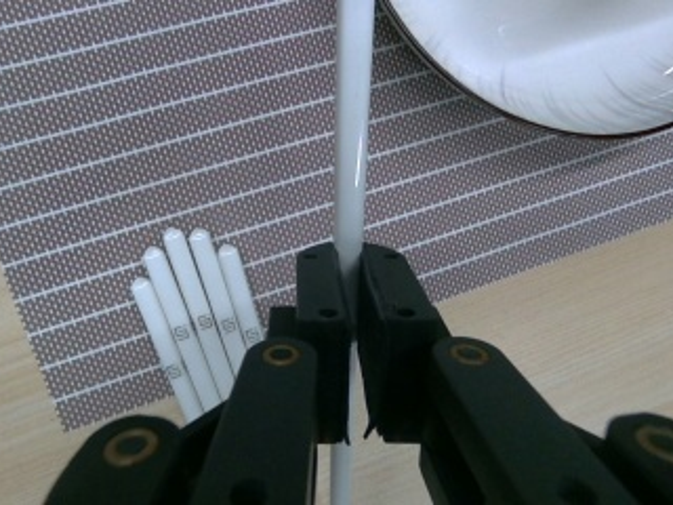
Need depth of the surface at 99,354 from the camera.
Roughly 16cm.
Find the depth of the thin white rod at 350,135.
Looks like 9cm.
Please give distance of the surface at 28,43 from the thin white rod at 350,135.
I'd say 13cm.
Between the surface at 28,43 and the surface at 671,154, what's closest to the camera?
The surface at 28,43 is nearer the lens.
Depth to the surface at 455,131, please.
Somewhere near 18cm.
